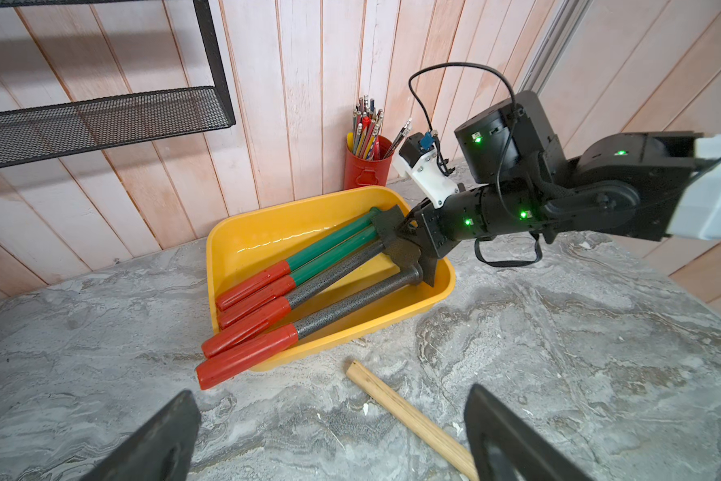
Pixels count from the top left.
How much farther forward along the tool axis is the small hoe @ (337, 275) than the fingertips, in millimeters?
About 279 millimetres.
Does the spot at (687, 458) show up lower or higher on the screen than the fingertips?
In the image, the spot at (687, 458) appears lower than the fingertips.
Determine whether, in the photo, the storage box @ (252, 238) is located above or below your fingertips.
The storage box @ (252, 238) appears above the fingertips in the photo.
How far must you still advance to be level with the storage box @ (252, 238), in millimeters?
Around 376 millimetres forward.
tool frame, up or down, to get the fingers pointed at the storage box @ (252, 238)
Move down.
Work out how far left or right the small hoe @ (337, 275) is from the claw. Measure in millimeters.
For the small hoe @ (337, 275): 9 millimetres right.
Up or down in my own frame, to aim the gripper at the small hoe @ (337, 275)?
Move down.
